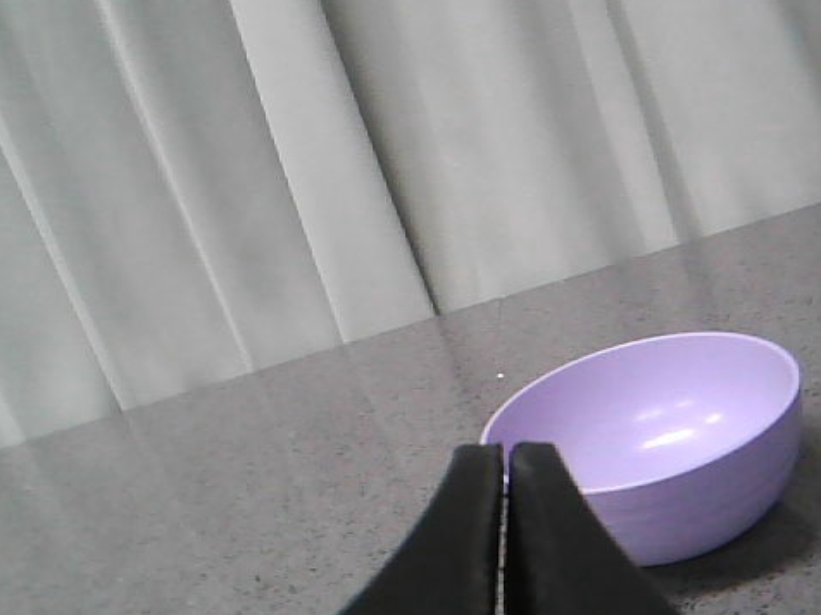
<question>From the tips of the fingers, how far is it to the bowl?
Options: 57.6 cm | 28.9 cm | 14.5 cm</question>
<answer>28.9 cm</answer>
